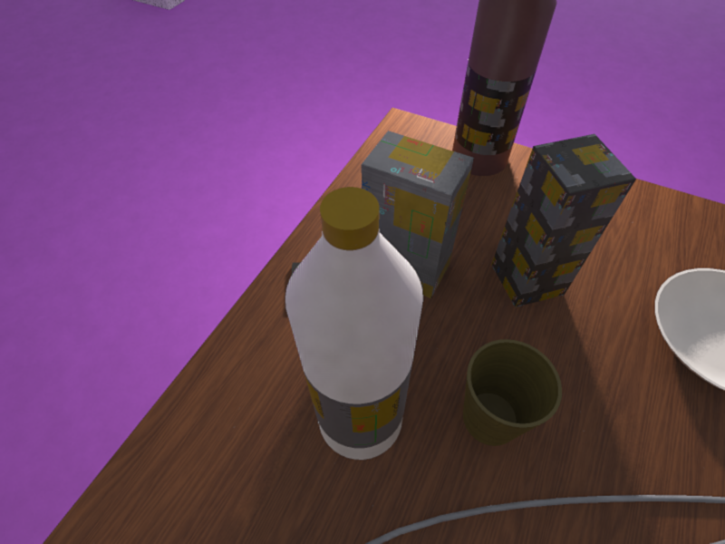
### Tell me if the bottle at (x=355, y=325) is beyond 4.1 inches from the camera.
yes

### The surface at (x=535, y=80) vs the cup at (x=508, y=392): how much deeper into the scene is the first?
57.6 inches

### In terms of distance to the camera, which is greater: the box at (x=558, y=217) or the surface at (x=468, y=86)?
the surface at (x=468, y=86)

